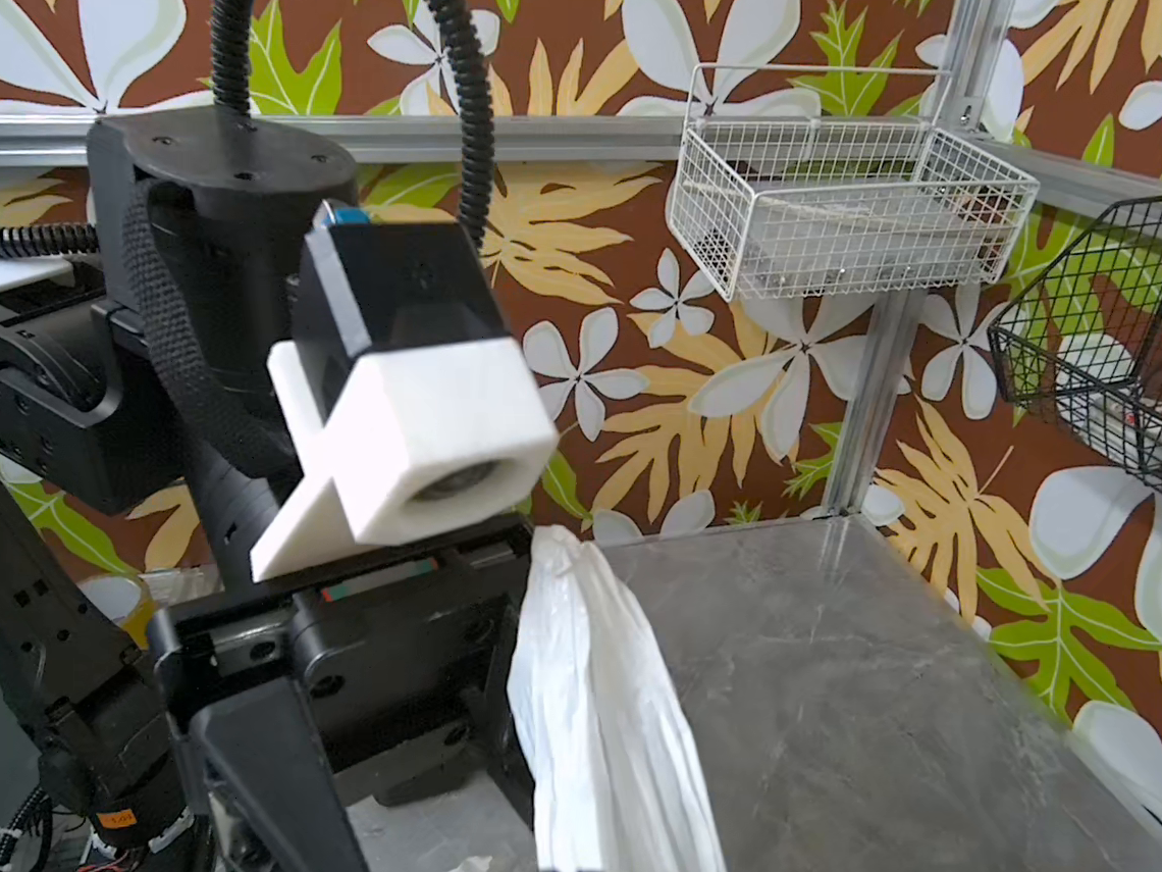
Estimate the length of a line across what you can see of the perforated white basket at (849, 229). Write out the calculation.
Physical size ≈ 29.6 cm
Opposite edges: (678, 169), (1007, 258)
Size in pixels = √((1007 - 678)² + (258 - 169)²) = 341 px
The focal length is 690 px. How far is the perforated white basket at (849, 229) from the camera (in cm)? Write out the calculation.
Distance from the camera = focal length × physical size / size in pixels = 690 × 29.6 / 341 = 59.9 cm
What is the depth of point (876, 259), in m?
0.576
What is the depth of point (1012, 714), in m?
0.627
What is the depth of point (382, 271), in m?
0.114
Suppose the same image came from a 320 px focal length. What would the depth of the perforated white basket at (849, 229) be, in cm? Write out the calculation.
Distance from the camera = focal length × physical size / size in pixels = 320 × 29.6 / 341 = 27.8 cm
